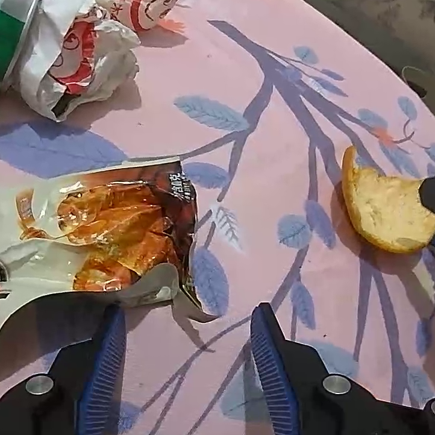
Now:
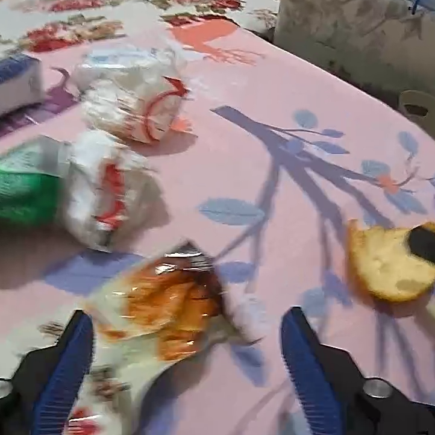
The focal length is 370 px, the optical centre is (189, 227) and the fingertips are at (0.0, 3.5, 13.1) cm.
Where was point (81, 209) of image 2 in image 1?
[40, 64]
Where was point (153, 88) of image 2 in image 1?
out of view
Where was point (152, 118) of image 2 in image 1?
[143, 3]
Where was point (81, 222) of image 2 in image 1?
[36, 80]
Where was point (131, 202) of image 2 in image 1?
[101, 69]
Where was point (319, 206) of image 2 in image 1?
[310, 134]
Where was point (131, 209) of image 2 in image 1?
[98, 79]
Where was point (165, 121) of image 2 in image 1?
[157, 10]
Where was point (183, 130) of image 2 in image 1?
[174, 30]
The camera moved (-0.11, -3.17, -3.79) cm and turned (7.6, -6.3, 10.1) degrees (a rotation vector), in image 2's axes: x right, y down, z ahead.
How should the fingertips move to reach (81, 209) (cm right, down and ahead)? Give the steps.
Match in image 1: (40, 64)
Lens distortion: too large to triangulate
Depth by eye ≈ 19.5 cm
Right of the camera ≈ -5.9 cm
Down from the camera ≈ -1.0 cm
From the fingertips = (right, down, depth) - fingertips = (-5.9, -1.0, 19.5) - (0.0, 3.5, 13.1) = (-5.9, -4.5, 6.4) cm
Is that point where the fingertips would close? no
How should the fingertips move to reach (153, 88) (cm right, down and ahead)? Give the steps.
Match in image 1: out of view, so can't triangulate
Depth by eye ≈ 26.1 cm
Right of the camera ≈ -2.7 cm
Down from the camera ≈ -10.3 cm
From the fingertips = (right, down, depth) - fingertips = (-2.7, -10.3, 26.1) - (0.0, 3.5, 13.1) = (-2.7, -13.8, 13.0) cm
Is that point where the fingertips would close? no
